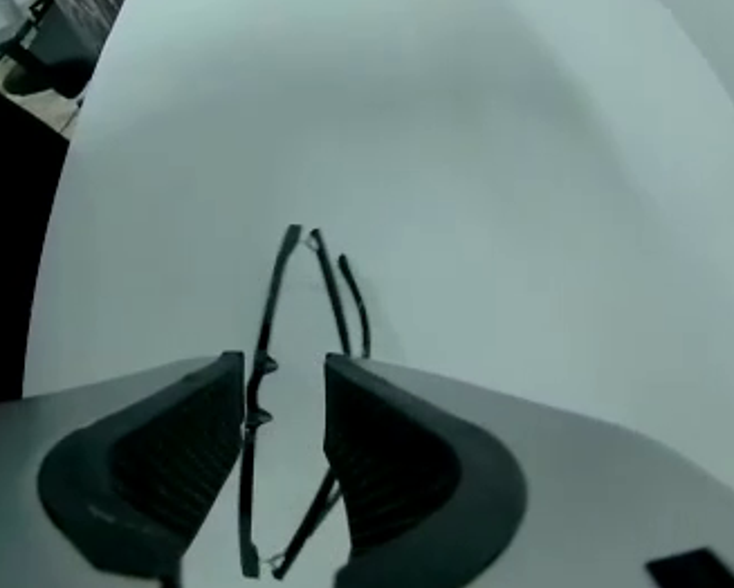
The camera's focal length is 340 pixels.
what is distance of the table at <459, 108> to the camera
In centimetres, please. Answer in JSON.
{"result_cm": 20.6}

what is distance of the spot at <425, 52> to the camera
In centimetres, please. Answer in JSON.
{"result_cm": 21.4}

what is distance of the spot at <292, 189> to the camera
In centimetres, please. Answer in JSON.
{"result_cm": 19.2}

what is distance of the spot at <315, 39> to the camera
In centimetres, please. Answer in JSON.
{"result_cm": 21.2}

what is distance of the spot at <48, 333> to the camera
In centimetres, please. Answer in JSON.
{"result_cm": 16.6}

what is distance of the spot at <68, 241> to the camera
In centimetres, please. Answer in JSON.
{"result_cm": 17.6}

